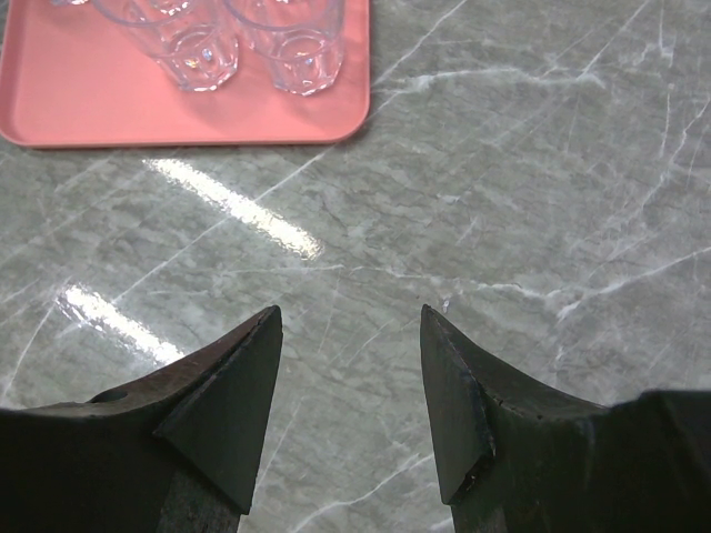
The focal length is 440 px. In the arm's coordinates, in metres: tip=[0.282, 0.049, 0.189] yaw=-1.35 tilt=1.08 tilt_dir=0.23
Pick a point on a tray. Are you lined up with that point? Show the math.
Tray: pixel (78, 88)
Spot straight below the gripper: (365, 337)
Offset right in the picture ≈ -0.243 m
Offset up in the picture ≈ 0.206 m
Picture right, in the arm's axes = (cos(yaw), sin(yaw)) = (cos(-1.35), sin(-1.35)) = (0.219, -0.976)
Picture up, in the arm's axes = (-sin(yaw), cos(yaw)) = (0.976, 0.219)
Move = offset right × picture right + offset up × picture up = -0.243 × (0.219, -0.976) + 0.206 × (0.976, 0.219) = (0.148, 0.282) m
New position = tip + move = (0.282, 0.049) + (0.148, 0.282) = (0.430, 0.331) m
Distance to move = √(0.148² + 0.282²) = 0.318 m
Lined up (within 0.02 m)? 0.318 ≥ 0.02, so no
